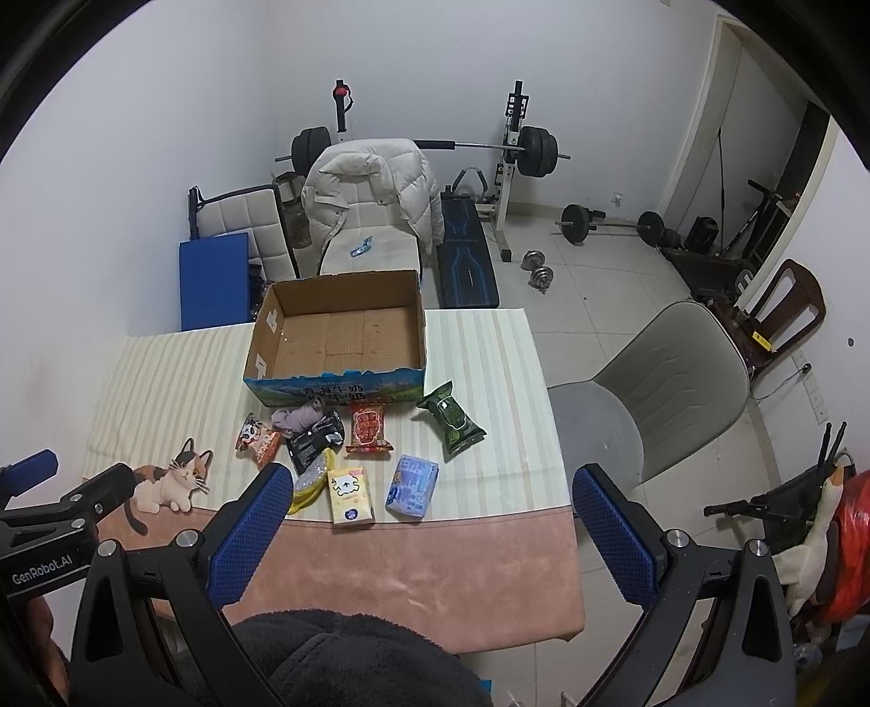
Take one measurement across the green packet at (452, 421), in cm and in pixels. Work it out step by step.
Physical size ≈ 11.4 cm
Opposite edges: (433, 391), (468, 446)
Size in the image = sqrt((468 - 433)^2 + (446 - 391)^2) = 65 px
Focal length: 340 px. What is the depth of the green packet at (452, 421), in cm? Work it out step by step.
Distance from the camera = focal length * physical size / size in the image = 340 * 11.4 / 65 = 59.6 cm
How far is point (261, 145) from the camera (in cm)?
139.0
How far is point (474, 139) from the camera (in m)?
1.753
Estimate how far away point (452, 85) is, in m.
1.438
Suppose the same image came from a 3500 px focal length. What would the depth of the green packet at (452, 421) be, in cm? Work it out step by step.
Distance from the camera = focal length * physical size / size in the image = 3500 * 11.4 / 65 = 613.8 cm
